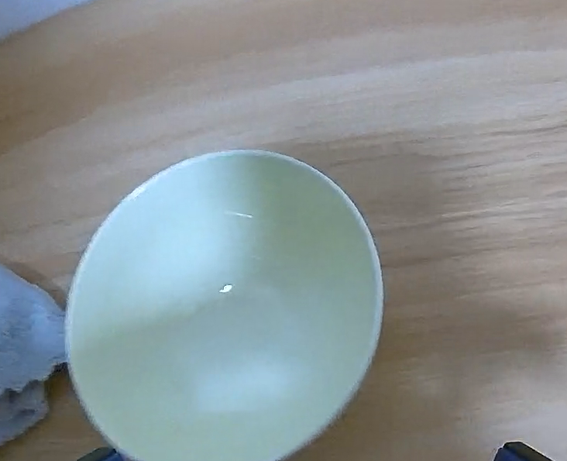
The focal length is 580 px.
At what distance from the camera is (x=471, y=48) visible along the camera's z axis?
29.1 centimetres

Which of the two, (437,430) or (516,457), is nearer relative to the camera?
(516,457)

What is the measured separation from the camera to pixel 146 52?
14.24 inches

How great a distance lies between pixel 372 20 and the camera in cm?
31.8

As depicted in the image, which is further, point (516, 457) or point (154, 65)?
point (154, 65)

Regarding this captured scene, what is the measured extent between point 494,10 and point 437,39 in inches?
1.58

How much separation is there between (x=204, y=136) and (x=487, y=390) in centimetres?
19.8

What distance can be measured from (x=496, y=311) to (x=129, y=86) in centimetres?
25.7

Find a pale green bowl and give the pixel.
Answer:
(226,314)

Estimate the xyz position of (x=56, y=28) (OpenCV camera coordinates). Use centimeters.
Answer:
(-17.7, -16.2, 40.9)

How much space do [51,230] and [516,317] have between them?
10.15 inches

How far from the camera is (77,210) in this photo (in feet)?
1.065

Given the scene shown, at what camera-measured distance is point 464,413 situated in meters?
0.220

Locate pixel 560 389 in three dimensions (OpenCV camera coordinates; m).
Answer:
(0.114, 0.062, 0.211)

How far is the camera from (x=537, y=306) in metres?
0.229

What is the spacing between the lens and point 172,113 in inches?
13.06

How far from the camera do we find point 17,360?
248 millimetres

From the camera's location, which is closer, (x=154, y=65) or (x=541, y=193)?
(x=541, y=193)
